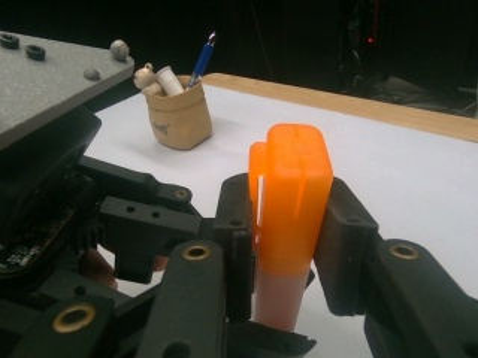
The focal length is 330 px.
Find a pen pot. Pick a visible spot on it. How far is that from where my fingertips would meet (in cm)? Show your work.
Where the fingertips would meet: pixel (270, 197), depth ≈ 11.2 cm
Pen pot: pixel (179, 118), depth ≈ 40.4 cm
Ahead = object depth - fingertip depth = 40.4 - 11.2 = 29.2 cm
Right of the fingertips ≈ -9.0 cm
Down from the fingertips ≈ -8.1 cm
Straight-line distance = sqrt(ahead^2 + right^2 + down^2) = sqrt(29.2^2 + (-9.0)^2 + (-8.1)^2) = 31.6 cm
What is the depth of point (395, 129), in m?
0.401
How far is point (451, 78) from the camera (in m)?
1.599
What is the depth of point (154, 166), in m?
0.407
